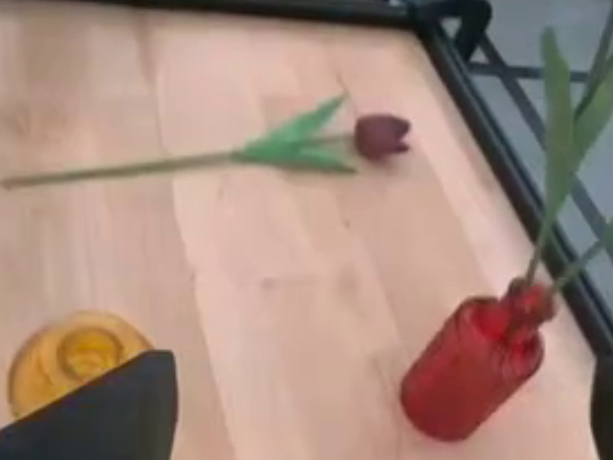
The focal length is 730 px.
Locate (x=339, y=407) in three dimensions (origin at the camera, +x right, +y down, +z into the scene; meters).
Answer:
(0.021, 0.114, 0.468)

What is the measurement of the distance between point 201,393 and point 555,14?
2.756m

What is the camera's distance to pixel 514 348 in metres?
0.414

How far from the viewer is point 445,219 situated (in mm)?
613

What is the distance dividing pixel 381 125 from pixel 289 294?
18.8 centimetres

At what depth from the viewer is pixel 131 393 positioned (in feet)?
0.285

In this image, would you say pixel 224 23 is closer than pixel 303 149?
No

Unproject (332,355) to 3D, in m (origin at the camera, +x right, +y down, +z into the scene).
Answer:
(0.018, 0.085, 0.492)

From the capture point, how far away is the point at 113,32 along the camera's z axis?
2.106ft

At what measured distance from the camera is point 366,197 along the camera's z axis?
1.969 ft

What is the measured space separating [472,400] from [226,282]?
0.599 feet

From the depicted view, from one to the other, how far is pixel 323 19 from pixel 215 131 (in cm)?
21.7

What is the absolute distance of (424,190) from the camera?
0.628m

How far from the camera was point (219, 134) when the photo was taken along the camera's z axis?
0.599m

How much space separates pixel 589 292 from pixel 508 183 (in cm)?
12.7

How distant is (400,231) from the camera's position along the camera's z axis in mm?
586

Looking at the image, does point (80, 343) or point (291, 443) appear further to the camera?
point (291, 443)

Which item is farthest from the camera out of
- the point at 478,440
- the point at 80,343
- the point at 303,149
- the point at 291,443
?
the point at 303,149

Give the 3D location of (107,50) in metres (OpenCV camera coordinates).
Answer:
(-0.168, -0.151, 0.624)

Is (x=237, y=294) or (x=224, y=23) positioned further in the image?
(x=224, y=23)

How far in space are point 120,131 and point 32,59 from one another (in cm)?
10.0

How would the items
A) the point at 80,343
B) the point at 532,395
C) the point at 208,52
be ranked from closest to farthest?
the point at 80,343, the point at 532,395, the point at 208,52

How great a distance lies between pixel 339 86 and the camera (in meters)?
0.687
